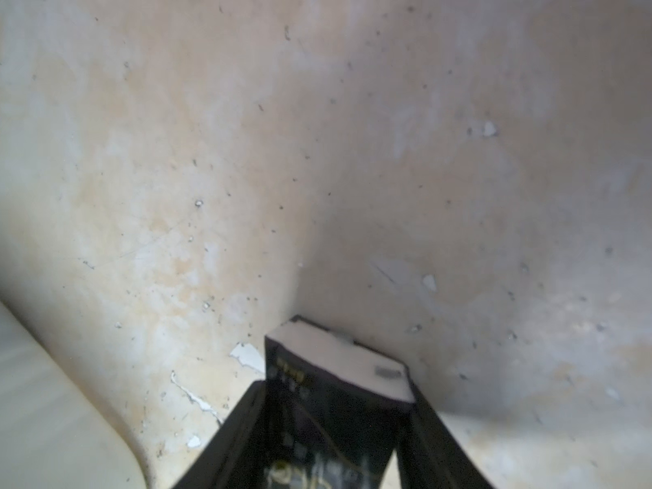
How far is the surface at (126, 73) from where the picture was taken?
Answer:
99 millimeters
Could you estimate how far the surface at (585, 40) is from the camera?
Answer:
62 millimeters
At what distance from the camera does the surface at (305, 271) appear?
Answer:
95 millimeters
Between the surface at (417, 241) and the surface at (313, 343), what's the distance?
Answer:
44 millimeters
Which one is closer up, the surface at (102, 335) or the surface at (417, 241)?
Answer:
the surface at (417, 241)
What depth does the camera see the surface at (639, 466) at?
Answer:
78 millimeters
Give me the range from the camera to the surface at (313, 343).
Answer:
87 millimeters
